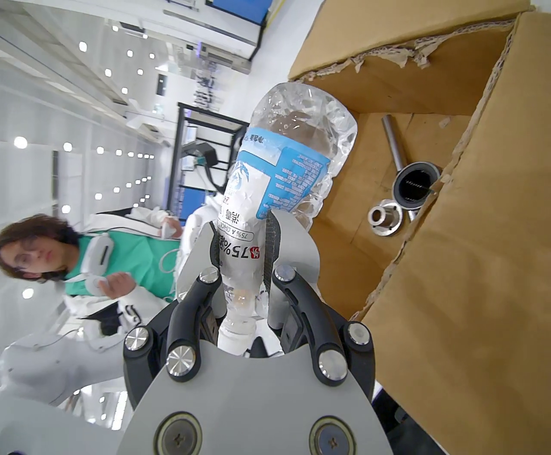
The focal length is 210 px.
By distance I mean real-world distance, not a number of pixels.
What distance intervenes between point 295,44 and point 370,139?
2712 mm

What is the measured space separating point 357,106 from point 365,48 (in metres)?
0.181

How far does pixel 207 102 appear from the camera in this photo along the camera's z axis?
4688 millimetres

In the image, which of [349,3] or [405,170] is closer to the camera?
[349,3]

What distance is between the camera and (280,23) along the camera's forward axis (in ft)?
9.261

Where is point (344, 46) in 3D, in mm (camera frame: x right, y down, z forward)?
(84, -192, 210)

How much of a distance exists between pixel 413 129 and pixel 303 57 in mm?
194

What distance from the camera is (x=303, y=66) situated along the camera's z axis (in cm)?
28.8

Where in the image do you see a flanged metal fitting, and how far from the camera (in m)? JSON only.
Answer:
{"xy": [385, 216], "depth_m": 0.320}

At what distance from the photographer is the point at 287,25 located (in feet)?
8.419

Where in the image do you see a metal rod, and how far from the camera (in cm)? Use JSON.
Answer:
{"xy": [393, 135], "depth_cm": 31.3}

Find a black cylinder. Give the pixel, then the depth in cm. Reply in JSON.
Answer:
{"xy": [415, 183], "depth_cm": 27.9}

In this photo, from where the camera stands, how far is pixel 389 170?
328 mm

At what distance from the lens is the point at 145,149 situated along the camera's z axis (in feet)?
18.050

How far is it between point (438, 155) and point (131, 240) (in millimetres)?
972

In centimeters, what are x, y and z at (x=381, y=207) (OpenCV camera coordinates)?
(18.6, -2.6, 33.0)

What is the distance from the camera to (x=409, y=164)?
282 mm

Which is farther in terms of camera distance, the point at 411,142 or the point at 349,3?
the point at 411,142

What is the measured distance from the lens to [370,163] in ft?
1.183
